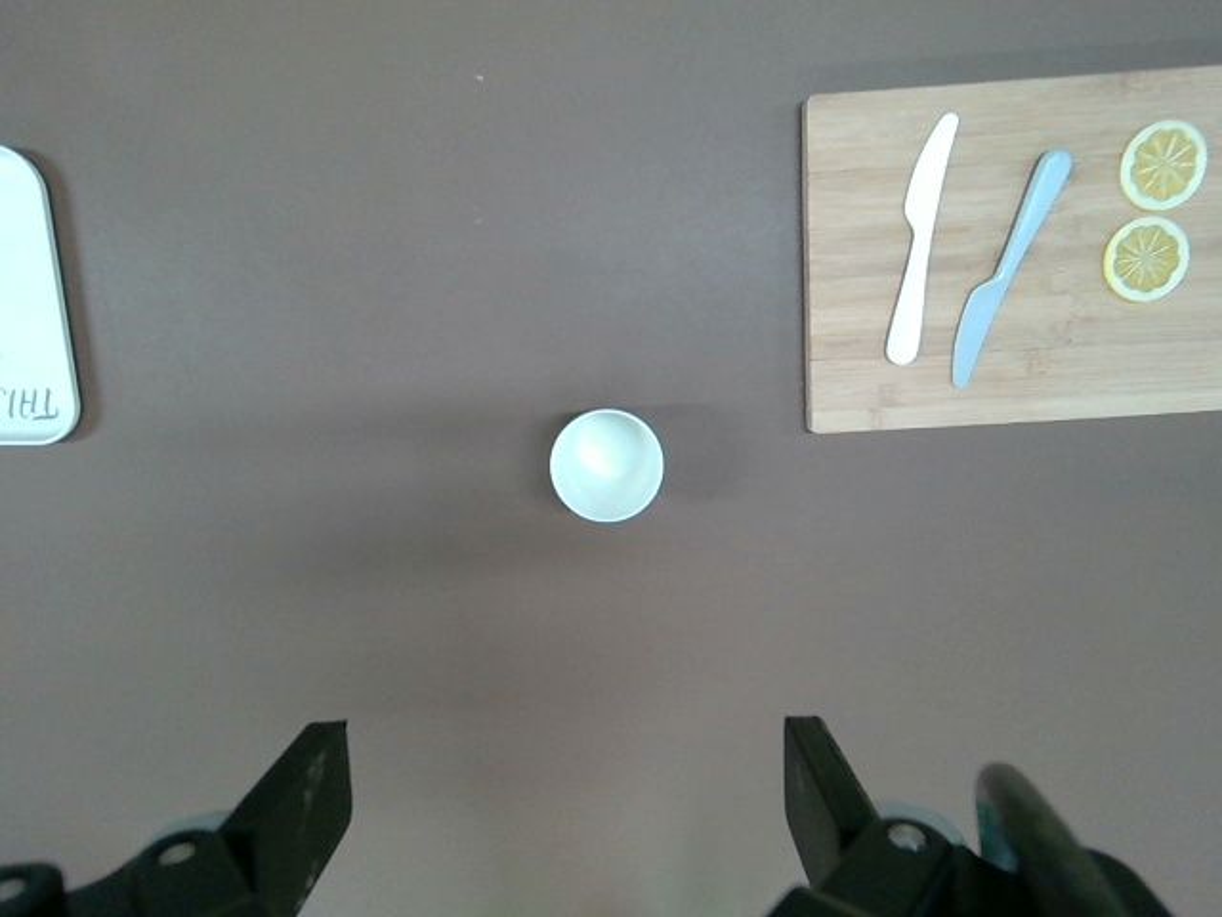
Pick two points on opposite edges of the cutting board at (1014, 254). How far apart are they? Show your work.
Real span ≈ 24.0 cm
Edges: (1005, 84), (1024, 421)
Span in the image = sqrt((1024 - 1005)^2 + (421 - 84)^2) = 338 px
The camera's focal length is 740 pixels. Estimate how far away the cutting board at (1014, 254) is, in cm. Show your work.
Distance = focal length * real span / span in the image = 740 * 24.0 / 338 = 52.5 cm
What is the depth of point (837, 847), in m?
0.114
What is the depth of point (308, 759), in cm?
13.1
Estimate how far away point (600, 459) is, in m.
0.536
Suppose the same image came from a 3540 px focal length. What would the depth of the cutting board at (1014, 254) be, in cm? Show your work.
Distance = focal length * real span / span in the image = 3540 * 24.0 / 338 = 251.4 cm
